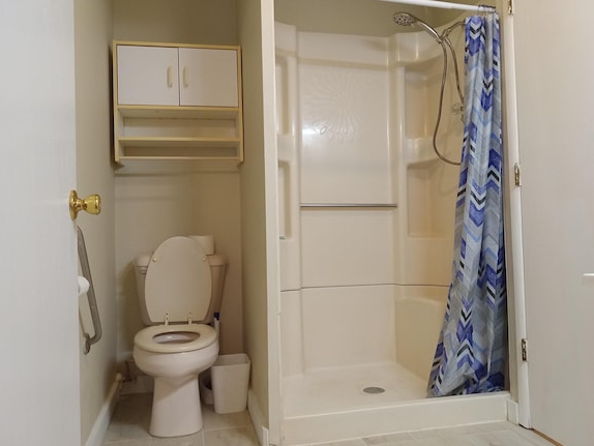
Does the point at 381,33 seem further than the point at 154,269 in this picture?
Yes

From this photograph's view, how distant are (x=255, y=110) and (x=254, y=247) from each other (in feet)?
2.21

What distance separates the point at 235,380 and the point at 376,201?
1.38 m

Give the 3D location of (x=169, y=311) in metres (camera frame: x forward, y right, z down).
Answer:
(2.42, -0.71, 0.49)

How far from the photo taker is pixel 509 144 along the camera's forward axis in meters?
1.98

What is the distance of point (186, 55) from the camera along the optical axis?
94.7 inches

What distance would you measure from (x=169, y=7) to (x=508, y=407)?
2.90 metres

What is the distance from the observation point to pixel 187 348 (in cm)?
197

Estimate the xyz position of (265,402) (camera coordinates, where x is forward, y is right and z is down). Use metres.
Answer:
(1.90, -0.14, 0.78)

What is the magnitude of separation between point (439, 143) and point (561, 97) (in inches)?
39.5

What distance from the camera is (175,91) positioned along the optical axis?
2.39m

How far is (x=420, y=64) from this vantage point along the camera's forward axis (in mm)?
2773

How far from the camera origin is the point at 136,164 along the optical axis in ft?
8.57

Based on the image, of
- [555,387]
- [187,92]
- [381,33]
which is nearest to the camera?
[555,387]

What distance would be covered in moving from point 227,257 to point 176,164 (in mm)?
657

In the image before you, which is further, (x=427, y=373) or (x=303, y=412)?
(x=427, y=373)

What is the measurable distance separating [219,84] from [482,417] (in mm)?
2159

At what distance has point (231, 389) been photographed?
2.28 m

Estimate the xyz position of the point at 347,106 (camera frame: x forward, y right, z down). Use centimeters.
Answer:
(276, 32, -75)

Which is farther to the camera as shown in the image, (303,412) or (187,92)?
(187,92)

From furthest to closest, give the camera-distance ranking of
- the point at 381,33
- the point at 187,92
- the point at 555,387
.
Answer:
the point at 381,33
the point at 187,92
the point at 555,387

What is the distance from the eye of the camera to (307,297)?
268 cm

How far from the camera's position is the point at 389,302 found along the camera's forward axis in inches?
111
